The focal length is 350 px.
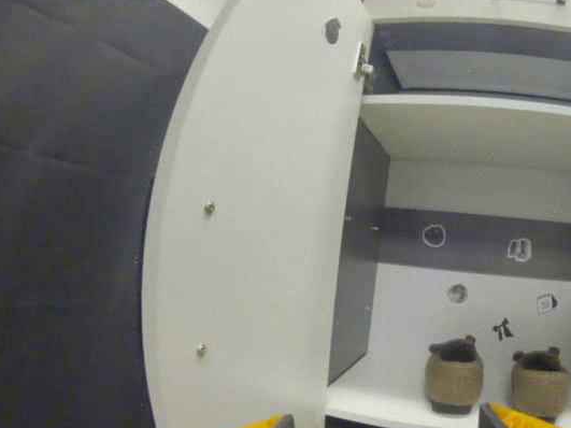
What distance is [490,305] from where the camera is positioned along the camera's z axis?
51.1 cm

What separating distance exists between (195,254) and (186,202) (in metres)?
0.04

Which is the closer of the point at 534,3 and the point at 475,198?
the point at 534,3

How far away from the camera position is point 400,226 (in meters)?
0.61

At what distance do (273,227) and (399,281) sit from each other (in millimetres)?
400

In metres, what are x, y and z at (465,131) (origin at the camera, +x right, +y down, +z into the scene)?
(0.238, -0.135, 0.413)

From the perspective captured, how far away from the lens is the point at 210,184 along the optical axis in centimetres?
22.5

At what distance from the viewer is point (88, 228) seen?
3.014 ft

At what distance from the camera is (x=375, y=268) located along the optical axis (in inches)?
23.65

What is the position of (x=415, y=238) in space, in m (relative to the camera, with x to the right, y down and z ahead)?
(0.237, 0.049, 0.594)

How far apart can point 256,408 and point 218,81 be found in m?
0.30

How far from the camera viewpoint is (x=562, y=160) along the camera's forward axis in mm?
413

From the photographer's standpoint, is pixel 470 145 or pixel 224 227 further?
pixel 470 145

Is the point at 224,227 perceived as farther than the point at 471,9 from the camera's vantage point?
No

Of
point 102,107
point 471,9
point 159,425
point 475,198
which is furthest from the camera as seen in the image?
point 102,107

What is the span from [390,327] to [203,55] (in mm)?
590

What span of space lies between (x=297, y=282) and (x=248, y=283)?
0.07 meters

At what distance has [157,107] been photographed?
1151 mm

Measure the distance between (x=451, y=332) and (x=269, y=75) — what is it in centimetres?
56.2

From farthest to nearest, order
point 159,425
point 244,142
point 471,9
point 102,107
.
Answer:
point 102,107 > point 471,9 > point 244,142 > point 159,425

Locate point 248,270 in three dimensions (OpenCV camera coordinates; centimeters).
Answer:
(-2.9, 4.9, 26.3)

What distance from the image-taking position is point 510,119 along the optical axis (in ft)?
1.11

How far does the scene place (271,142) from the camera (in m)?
0.28
